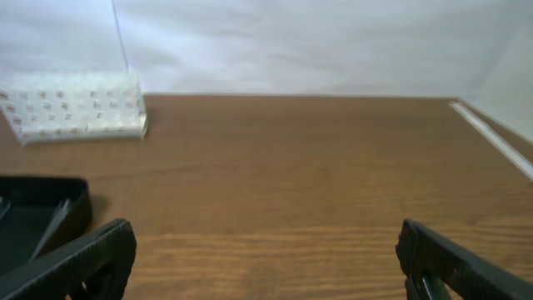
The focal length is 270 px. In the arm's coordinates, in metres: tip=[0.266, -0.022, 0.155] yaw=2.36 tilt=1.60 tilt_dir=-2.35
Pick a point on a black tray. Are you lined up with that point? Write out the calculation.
Black tray: pixel (45, 205)
Where the gripper would land if it went straight down: below the image
Gap right in the image ≈ -0.257 m
Gap up in the image ≈ 0.142 m
Image right, in the arm's axes = (cos(yaw), sin(yaw)) = (cos(2.36), sin(2.36)) = (-0.710, 0.704)
Image up, in the arm's axes = (-sin(yaw), cos(yaw)) = (-0.704, -0.710)
Move = gap right · image right + gap up · image up = -0.257 · (-0.710, 0.704) + 0.142 · (-0.704, -0.710) = (0.083, -0.282) m
Goal = tip + move = (0.266, -0.022) + (0.083, -0.282) = (0.349, -0.304) m
Distance to move = √(0.083² + (-0.282)²) = 0.294 m
Lined up (within 0.02 m)? 0.294 ≥ 0.02, so no
